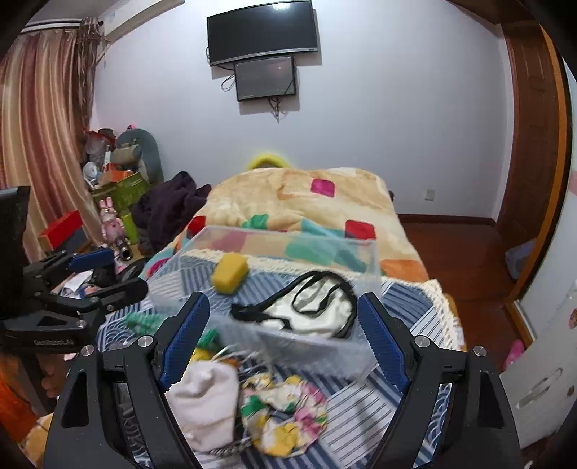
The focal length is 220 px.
The camera is separated from the white cloth at pixel [202, 400] by fourteen centimetres.
The camera is separated from the floral cloth at pixel [285, 415] by sixteen centimetres.
The camera is separated from the patchwork blanket at pixel [299, 195] by seventy centimetres.
The camera is separated from the yellow sponge at pixel [230, 271] by thirty centimetres.
The true width of the yellow sponge at pixel [230, 271] is five centimetres.
